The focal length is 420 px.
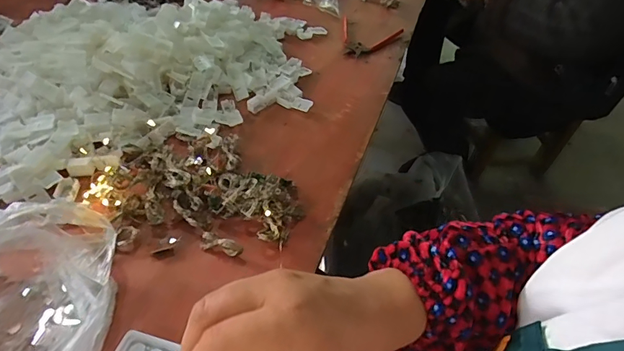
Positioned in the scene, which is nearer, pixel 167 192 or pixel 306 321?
pixel 306 321

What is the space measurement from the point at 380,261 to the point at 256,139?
281mm

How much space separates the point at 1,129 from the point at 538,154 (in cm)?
131.4

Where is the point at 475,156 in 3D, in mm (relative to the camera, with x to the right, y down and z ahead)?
(500, -59, 1255)

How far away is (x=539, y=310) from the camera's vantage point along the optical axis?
291mm

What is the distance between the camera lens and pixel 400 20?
0.838 meters

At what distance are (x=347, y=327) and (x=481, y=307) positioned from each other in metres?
0.124

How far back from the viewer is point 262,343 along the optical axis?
0.717ft

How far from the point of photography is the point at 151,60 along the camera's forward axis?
55.3 cm

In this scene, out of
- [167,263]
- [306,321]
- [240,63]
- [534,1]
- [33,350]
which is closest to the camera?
[306,321]

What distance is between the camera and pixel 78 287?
367mm

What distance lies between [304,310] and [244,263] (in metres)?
0.208

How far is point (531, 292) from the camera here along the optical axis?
0.987 feet

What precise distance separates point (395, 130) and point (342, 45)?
0.650 meters

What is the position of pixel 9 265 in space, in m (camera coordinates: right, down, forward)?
(-0.277, 0.082, 0.393)

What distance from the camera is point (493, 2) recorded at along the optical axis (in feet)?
2.952

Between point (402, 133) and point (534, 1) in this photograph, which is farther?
point (402, 133)

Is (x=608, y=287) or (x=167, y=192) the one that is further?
(x=167, y=192)

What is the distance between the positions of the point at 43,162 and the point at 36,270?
4.91 inches

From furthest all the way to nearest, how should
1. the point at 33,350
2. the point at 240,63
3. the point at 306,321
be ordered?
the point at 240,63 > the point at 33,350 > the point at 306,321

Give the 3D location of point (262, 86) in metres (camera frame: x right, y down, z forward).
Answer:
(-0.073, -0.131, 0.610)

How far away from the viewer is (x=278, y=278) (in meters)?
0.244

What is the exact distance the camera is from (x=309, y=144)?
0.545 m
